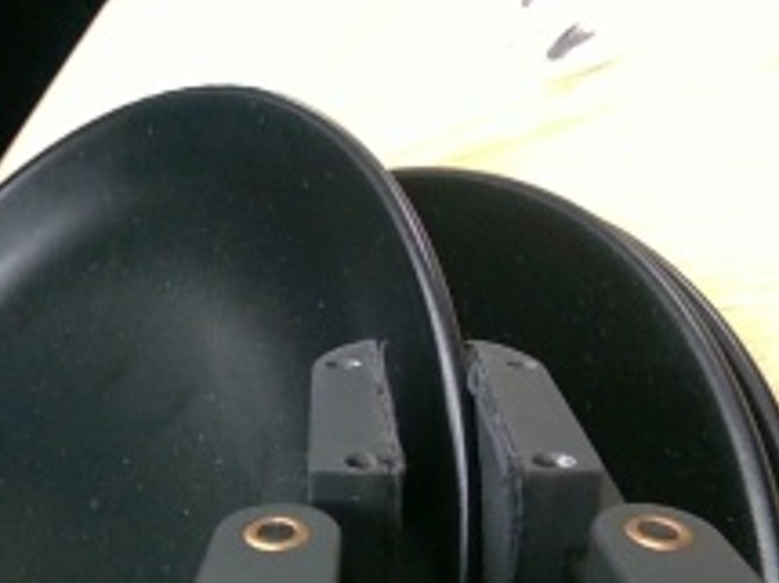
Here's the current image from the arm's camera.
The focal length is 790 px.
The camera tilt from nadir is 53 degrees.
